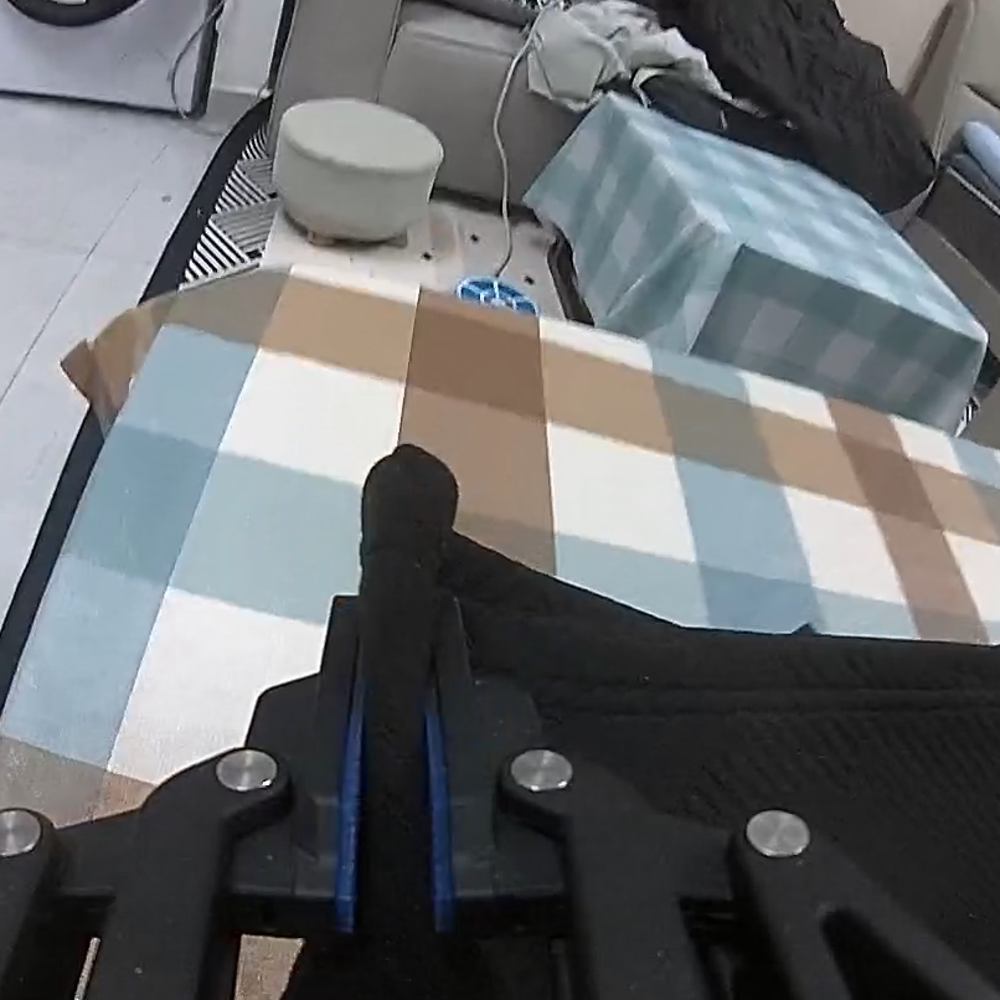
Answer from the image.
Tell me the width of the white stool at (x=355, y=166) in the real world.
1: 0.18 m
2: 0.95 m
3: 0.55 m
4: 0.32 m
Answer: 4
